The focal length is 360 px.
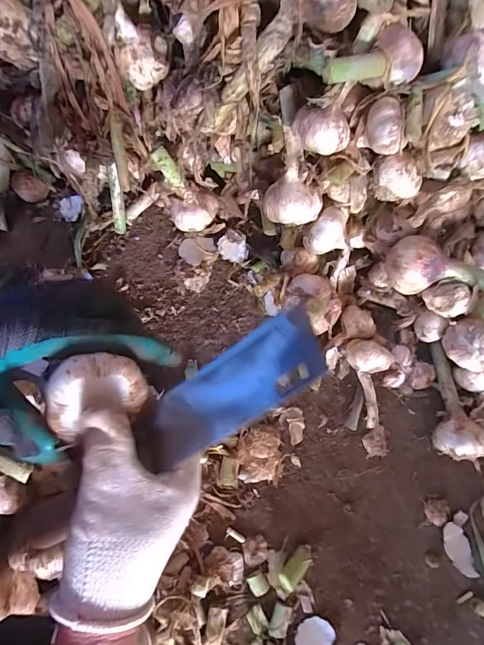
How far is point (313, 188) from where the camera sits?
40.8cm

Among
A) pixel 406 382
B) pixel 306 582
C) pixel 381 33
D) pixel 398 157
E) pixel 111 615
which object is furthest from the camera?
pixel 406 382

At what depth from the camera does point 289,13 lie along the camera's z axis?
0.286 meters

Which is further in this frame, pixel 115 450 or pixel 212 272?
pixel 212 272

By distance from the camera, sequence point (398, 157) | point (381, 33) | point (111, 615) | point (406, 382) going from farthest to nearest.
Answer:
point (406, 382) > point (398, 157) > point (381, 33) > point (111, 615)

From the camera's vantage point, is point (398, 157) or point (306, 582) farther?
point (306, 582)

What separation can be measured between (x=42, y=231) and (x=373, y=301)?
47.9cm

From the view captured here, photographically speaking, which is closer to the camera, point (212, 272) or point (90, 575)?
point (90, 575)

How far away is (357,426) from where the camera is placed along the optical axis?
44.2 cm

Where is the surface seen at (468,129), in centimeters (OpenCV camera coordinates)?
(21.2, -18.0, 33.2)

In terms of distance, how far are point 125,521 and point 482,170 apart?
0.421m

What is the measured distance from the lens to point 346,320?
1.484ft

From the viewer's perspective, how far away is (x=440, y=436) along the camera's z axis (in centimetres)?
41.5

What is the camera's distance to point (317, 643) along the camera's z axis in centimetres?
38.4

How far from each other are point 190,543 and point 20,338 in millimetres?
319

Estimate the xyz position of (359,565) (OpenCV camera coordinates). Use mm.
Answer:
(136, 281, 411)

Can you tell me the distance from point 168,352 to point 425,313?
0.348 m

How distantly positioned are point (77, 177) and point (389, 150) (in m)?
0.408

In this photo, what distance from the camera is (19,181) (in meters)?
0.474

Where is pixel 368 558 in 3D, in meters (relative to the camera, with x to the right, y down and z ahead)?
(0.147, 0.274, 0.413)

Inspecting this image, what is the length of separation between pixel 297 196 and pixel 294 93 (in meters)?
0.104

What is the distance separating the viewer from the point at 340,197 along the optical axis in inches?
16.34

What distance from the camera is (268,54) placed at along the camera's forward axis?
303 millimetres
